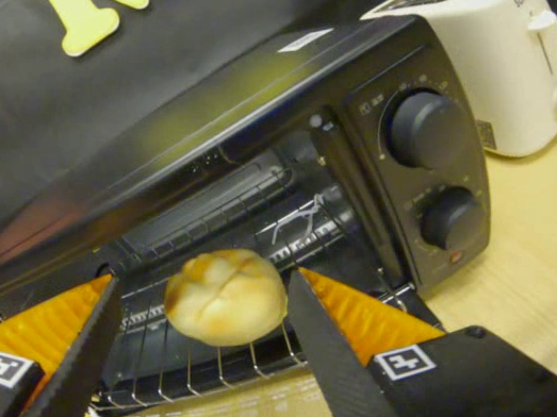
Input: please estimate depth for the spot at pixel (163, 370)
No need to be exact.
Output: 9 inches
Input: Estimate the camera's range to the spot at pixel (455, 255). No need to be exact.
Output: 7 inches
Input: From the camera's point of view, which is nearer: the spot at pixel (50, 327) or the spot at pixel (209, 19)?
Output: the spot at pixel (50, 327)
